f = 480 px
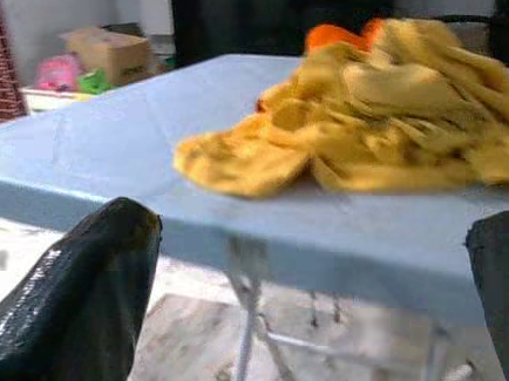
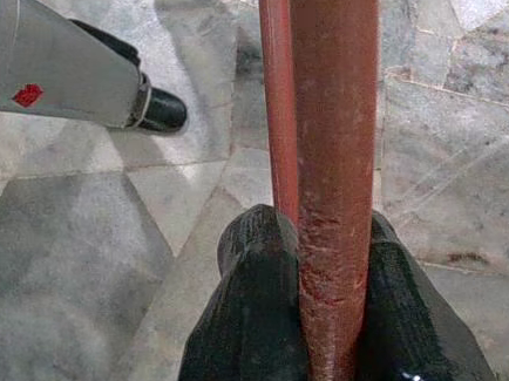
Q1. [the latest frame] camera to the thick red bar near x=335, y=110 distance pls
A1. 5.8 centimeters.

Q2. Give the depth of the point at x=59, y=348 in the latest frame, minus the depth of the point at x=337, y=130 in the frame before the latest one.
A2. 41.9 centimeters.

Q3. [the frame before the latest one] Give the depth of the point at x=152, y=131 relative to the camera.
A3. 54.7 centimeters.

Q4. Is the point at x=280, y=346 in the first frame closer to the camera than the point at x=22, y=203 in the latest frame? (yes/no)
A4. No.

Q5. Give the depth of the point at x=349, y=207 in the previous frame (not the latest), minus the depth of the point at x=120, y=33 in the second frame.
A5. -42.5 centimeters.

